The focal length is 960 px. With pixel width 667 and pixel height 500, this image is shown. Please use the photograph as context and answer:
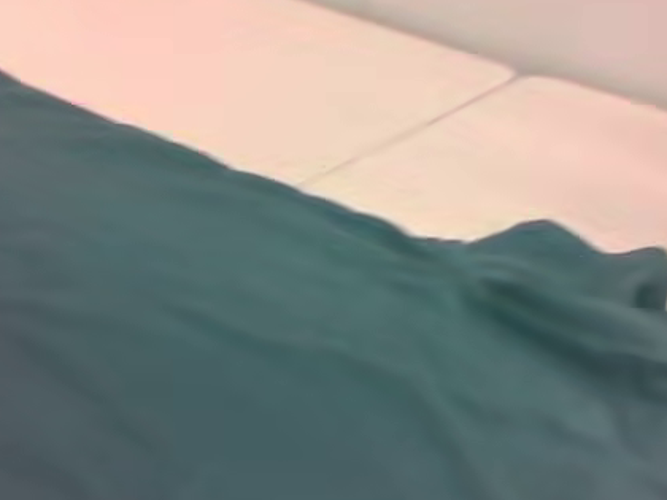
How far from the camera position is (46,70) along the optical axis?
30.78 inches

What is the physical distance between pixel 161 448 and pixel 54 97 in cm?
39.6

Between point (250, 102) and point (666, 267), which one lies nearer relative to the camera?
point (666, 267)

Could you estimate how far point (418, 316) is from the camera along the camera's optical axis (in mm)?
527

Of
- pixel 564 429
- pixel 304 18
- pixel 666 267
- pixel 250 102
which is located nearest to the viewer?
pixel 564 429

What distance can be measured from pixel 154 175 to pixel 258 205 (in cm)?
7.6

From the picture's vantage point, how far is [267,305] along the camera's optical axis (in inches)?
20.57

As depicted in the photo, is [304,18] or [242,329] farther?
[304,18]

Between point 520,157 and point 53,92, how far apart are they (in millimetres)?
361

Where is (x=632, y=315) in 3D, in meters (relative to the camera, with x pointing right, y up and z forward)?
(0.166, -0.036, 0.543)

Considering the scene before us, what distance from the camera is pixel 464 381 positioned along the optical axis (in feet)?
1.576

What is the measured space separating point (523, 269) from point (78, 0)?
1.907 feet

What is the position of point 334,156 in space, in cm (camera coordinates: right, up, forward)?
(0.1, 6.8, 70.0)

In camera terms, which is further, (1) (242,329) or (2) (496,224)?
(2) (496,224)

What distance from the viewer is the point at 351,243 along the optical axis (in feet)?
1.936

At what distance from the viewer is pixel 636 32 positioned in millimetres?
856

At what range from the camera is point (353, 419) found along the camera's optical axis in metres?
0.448

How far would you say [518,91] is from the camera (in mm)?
859

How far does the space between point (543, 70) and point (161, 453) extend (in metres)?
0.627

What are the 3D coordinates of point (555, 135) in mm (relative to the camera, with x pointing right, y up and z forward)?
(177, 92, 779)

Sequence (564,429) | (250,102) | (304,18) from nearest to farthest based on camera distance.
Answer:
(564,429) < (250,102) < (304,18)

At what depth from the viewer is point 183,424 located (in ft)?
1.422

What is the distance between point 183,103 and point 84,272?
0.842ft
